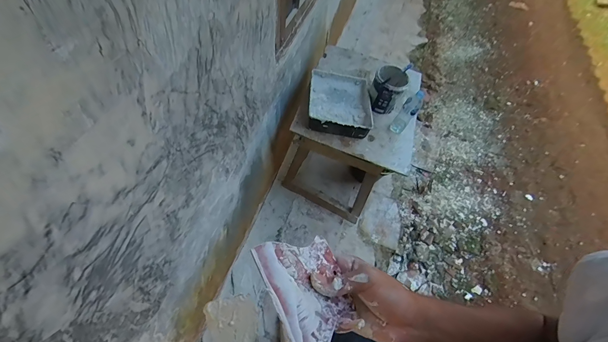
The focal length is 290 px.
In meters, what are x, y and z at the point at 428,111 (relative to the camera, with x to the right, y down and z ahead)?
(1.039, -0.498, 2.452)

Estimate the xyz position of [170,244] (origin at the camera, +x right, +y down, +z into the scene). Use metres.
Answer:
(-0.333, 0.183, 0.729)

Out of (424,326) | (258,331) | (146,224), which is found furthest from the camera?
(146,224)

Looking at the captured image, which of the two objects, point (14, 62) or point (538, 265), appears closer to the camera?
point (14, 62)

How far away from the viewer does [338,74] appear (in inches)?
58.07

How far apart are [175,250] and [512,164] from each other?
95.31 inches

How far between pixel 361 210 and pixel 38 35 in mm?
1510

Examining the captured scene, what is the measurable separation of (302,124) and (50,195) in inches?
38.30

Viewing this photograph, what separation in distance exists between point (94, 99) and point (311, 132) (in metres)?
0.934

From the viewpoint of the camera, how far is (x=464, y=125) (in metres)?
2.385

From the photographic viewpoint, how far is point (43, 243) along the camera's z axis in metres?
0.382

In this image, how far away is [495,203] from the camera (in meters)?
1.989

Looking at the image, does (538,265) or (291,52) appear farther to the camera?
(538,265)

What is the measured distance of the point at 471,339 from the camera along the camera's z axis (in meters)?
0.342

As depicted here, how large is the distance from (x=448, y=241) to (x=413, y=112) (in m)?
0.993

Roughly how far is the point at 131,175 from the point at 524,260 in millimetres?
2165

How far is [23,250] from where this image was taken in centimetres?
35.9

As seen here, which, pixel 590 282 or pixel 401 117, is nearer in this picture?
pixel 590 282

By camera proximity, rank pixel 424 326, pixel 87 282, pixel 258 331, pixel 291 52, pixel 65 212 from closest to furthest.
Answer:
pixel 258 331
pixel 424 326
pixel 65 212
pixel 87 282
pixel 291 52

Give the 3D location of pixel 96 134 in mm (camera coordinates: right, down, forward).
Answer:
(-289, -51, 410)

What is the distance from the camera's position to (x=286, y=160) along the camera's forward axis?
1.947 m

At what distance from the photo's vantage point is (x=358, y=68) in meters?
1.563

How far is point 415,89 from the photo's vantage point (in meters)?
1.522
